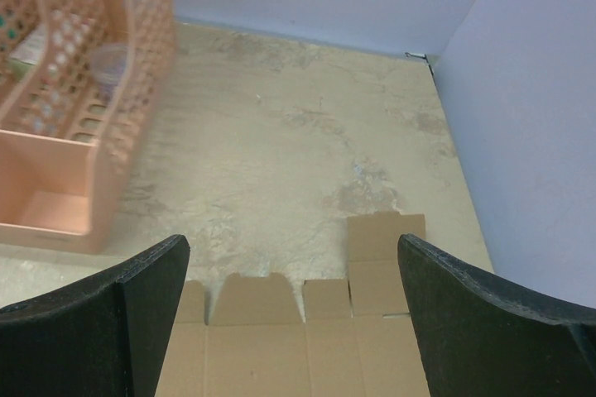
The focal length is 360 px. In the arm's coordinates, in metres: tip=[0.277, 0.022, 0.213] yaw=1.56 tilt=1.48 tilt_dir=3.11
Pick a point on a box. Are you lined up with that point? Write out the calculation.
Box: at (263, 353)
Where the gripper would land if it went straight down: (255, 349)
Error right in the image ≈ 0.007 m
Error up in the image ≈ -0.004 m
Image right, in the arm's axes = (cos(yaw), sin(yaw)) = (cos(1.56), sin(1.56)) = (0.011, 1.000)
Image up, in the arm's axes = (-sin(yaw), cos(yaw)) = (-1.000, 0.011)
Move = error right · image right + error up · image up = 0.007 · (0.011, 1.000) + (-0.004) · (-1.000, 0.011) = (0.004, 0.007) m
New position = tip + move = (0.277, 0.022) + (0.004, 0.007) = (0.281, 0.029) m
Length of the move = √(0.004² + 0.007²) = 0.008 m
Lined up (within 0.02 m)? 0.008 < 0.02, so yes
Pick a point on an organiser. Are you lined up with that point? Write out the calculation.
Organiser: at (39, 141)
Where the gripper would land if it went straight down: (255, 349)
Error right in the image ≈ -0.201 m
Error up in the image ≈ 0.146 m
Image right, in the arm's axes = (cos(yaw), sin(yaw)) = (cos(1.56), sin(1.56)) = (0.011, 1.000)
Image up, in the arm's axes = (-sin(yaw), cos(yaw)) = (-1.000, 0.011)
Move = error right · image right + error up · image up = -0.201 · (0.011, 1.000) + 0.146 · (-1.000, 0.011) = (-0.148, -0.199) m
New position = tip + move = (0.277, 0.022) + (-0.148, -0.199) = (0.129, -0.177) m
Length of the move = √((-0.148)² + (-0.199)²) = 0.248 m
Lined up (within 0.02 m)? 0.248 ≥ 0.02, so no
